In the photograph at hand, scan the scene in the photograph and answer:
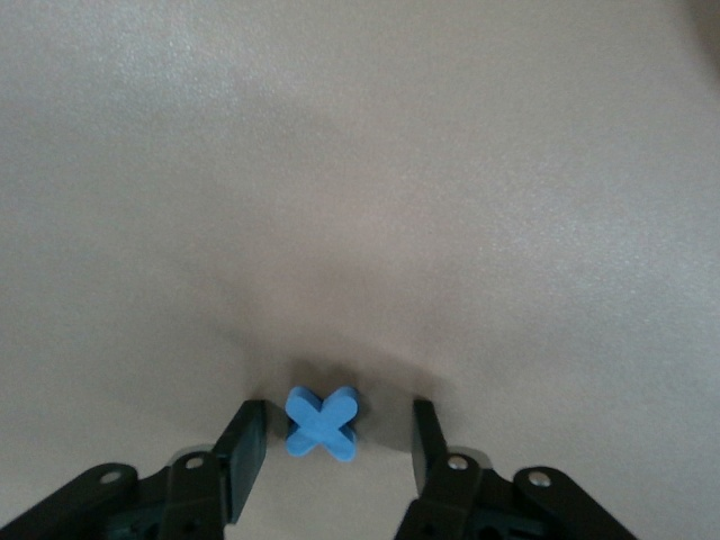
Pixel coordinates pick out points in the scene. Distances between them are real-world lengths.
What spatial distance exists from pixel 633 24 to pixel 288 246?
12.4 cm

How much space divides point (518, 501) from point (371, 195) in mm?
93

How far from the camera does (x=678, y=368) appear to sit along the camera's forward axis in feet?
0.480

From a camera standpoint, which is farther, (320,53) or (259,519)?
(259,519)

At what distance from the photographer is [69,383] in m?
0.153

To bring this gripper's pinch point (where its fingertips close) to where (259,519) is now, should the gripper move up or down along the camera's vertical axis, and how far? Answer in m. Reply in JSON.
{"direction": "down", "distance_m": 0.028}

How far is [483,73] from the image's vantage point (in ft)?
0.430

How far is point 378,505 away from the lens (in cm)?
15.8

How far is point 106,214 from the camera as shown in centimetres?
14.1

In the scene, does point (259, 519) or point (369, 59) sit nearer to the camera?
point (369, 59)

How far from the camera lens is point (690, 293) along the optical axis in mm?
142

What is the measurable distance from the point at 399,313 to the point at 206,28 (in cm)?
10.7

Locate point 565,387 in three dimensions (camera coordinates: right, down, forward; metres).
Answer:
(0.069, 0.039, 0.149)

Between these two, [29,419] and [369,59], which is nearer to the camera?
[369,59]

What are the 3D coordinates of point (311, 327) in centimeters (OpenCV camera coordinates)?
(-1.8, 1.8, 14.7)

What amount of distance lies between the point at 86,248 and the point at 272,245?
2.47 inches

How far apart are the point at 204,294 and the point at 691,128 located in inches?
6.40

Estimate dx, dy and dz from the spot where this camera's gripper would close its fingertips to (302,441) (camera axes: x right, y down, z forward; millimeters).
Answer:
(-10, -6, -18)

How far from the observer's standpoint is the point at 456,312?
0.475 feet

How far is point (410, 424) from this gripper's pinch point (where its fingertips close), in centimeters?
3.1

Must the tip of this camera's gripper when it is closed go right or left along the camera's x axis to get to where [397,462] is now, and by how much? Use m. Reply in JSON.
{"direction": "right", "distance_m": 0.023}

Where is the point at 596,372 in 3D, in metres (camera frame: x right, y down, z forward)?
(0.079, 0.033, 0.147)

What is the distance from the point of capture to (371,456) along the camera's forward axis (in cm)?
15.5

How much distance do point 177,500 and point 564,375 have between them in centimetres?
12.2

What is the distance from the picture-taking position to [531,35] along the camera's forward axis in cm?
12.9
